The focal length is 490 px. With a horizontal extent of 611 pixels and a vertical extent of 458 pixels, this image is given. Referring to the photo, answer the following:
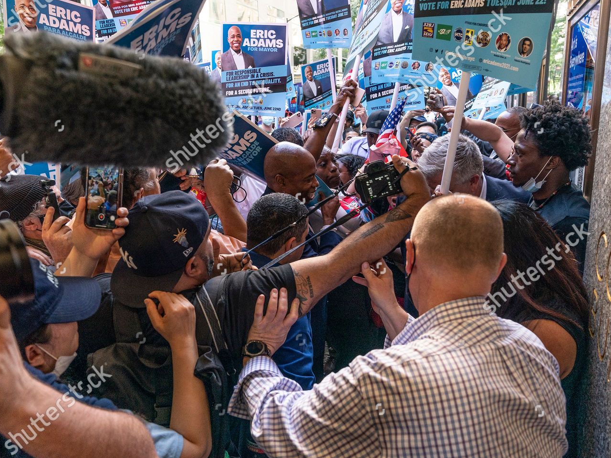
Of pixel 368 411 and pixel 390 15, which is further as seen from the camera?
pixel 390 15

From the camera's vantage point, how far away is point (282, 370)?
2.01m

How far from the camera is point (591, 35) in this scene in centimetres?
301

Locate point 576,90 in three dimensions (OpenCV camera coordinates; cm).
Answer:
(201, -102, 355)

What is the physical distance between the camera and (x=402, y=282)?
10.6 ft

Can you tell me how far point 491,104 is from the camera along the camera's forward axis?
207 inches

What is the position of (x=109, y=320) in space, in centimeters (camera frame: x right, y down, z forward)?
(-74, 35, 188)

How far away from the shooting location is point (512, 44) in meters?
2.46

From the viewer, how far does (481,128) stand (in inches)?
161

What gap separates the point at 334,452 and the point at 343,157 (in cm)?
416

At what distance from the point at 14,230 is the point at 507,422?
4.00 ft

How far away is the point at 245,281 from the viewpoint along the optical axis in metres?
1.85

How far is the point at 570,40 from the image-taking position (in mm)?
3607

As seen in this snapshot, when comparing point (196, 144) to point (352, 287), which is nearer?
point (196, 144)

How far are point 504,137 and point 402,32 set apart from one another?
224 cm

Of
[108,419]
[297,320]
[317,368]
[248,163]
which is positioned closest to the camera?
[108,419]

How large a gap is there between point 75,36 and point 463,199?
15.3ft

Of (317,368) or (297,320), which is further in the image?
(317,368)

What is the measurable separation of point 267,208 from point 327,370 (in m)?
1.75

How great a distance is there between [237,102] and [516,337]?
19.3 feet

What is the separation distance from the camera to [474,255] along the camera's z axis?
1.39 meters

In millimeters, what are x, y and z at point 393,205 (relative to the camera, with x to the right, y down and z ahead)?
(585, -155, 3222)

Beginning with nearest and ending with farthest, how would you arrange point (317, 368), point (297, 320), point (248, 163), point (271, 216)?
point (297, 320), point (271, 216), point (317, 368), point (248, 163)
